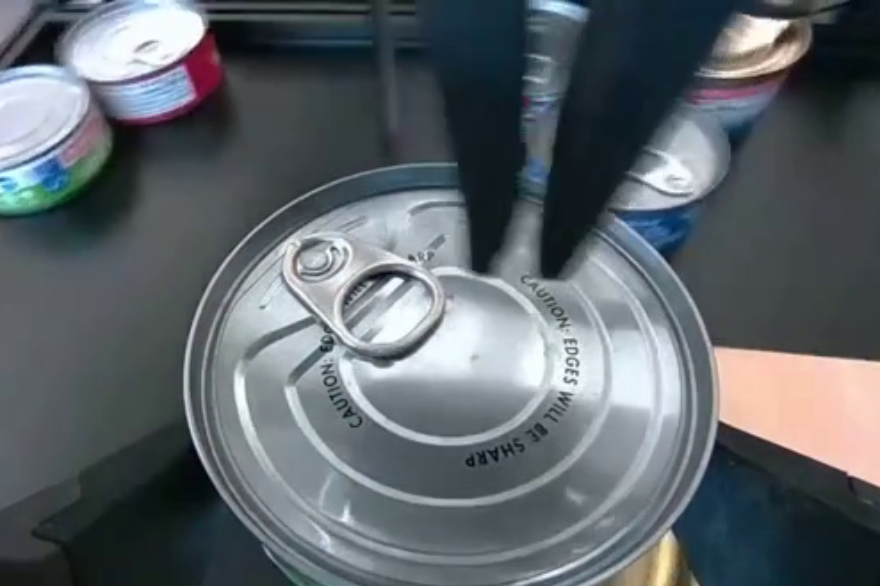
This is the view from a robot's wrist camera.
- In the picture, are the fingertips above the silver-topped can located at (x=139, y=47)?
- No.
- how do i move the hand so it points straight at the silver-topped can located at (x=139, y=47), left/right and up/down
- Correction is 0.157 metres left and 0.094 metres up.
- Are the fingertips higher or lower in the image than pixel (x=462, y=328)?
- In the image, the fingertips appear lower than pixel (x=462, y=328).
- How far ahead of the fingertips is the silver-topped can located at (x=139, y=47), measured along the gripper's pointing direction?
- Close to 0.271 metres.
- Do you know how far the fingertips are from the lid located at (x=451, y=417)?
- Approximately 0.028 metres.
